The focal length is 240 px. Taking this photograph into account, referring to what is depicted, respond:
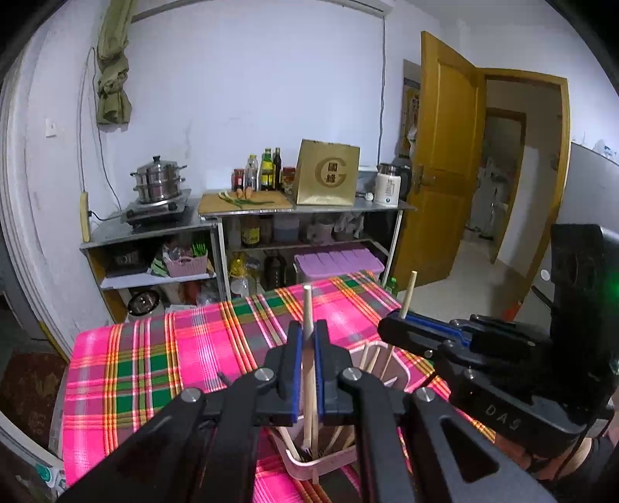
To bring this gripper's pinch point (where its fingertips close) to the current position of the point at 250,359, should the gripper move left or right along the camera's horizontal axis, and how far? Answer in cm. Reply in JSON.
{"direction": "left", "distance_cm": 9.8}

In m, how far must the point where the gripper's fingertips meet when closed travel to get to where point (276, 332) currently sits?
0.339

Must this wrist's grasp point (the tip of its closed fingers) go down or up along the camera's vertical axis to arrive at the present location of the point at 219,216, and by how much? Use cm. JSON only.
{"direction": "up", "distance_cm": 25.1}

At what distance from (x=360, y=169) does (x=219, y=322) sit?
1225 mm

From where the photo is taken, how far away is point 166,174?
940 mm

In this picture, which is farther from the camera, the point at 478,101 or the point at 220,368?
the point at 478,101

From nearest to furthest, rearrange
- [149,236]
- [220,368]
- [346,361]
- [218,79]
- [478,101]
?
[346,361]
[220,368]
[149,236]
[218,79]
[478,101]

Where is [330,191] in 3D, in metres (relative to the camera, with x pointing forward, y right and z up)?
(1.118, 0.121, 0.362)

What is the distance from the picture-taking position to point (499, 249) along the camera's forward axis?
2315 millimetres

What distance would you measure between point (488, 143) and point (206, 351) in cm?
408.1

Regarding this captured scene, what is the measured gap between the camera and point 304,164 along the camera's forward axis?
1029 millimetres

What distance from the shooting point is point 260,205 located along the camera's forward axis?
1.061m

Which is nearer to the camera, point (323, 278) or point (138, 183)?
point (138, 183)

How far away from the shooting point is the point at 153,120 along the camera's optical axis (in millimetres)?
980

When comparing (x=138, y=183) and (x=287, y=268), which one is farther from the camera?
(x=287, y=268)

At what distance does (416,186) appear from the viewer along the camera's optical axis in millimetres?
1321

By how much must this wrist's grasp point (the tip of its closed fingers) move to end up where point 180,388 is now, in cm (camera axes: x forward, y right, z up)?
(18.1, -20.4, -16.6)

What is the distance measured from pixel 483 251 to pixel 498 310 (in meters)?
1.508

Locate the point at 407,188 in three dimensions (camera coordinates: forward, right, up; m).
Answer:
(1.246, 0.593, 0.452)

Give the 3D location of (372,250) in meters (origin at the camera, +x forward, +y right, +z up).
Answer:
(1.636, 0.467, 0.105)

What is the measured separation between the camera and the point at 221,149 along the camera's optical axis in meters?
1.224

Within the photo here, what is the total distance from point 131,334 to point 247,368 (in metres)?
0.268

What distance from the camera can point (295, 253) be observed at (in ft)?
5.141

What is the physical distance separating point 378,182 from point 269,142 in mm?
689

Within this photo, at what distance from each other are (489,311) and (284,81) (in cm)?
231.9

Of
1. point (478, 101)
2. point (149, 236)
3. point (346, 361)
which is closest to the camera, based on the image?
point (346, 361)

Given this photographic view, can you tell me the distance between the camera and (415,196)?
1.356m
